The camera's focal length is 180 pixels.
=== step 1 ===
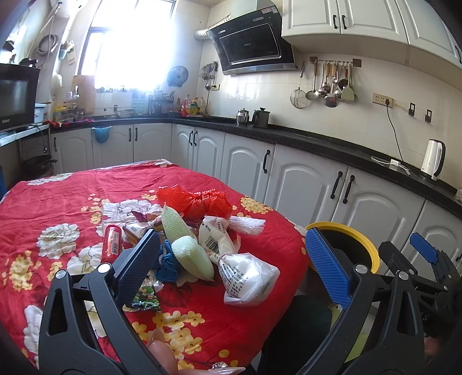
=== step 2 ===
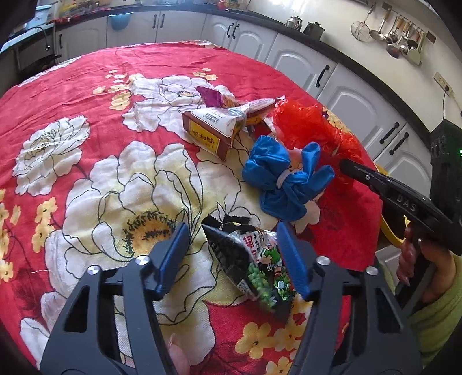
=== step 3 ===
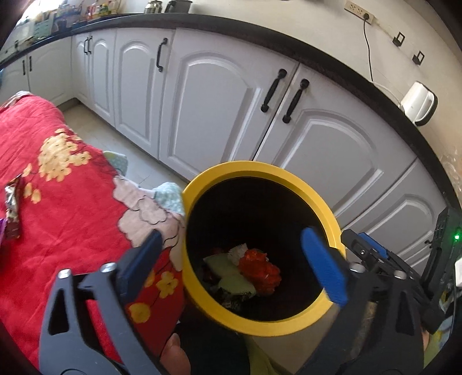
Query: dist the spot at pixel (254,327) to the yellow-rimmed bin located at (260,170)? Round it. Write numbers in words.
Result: twenty-four centimetres
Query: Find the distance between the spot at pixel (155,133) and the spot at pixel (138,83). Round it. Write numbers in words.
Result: twenty-four centimetres
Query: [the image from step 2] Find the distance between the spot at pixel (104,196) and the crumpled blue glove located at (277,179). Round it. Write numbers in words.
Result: fourteen centimetres
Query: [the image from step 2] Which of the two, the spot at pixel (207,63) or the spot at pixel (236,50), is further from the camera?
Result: the spot at pixel (236,50)
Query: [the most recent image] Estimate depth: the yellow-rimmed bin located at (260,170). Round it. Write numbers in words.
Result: thirty-one centimetres
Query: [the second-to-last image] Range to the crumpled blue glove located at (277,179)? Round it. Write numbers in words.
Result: fourteen centimetres
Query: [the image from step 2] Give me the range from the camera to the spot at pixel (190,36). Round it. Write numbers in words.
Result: one hundred twelve centimetres
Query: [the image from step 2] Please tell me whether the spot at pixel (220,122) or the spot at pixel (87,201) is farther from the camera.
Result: the spot at pixel (220,122)
